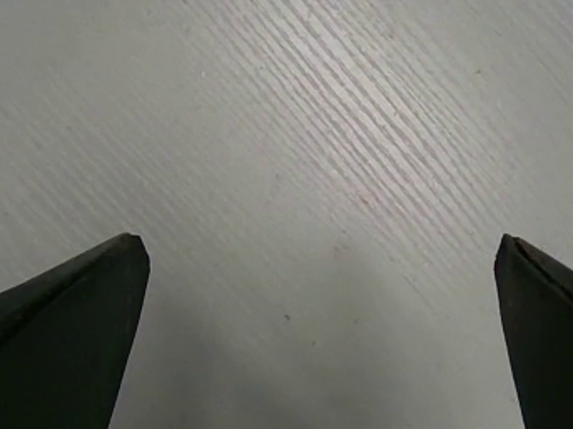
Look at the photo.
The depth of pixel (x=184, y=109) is 9.8 in.
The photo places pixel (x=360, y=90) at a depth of 9.8 in.
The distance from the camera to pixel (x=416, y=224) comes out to 9.8 in.
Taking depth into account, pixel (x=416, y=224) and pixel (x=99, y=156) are 4.8 in apart.
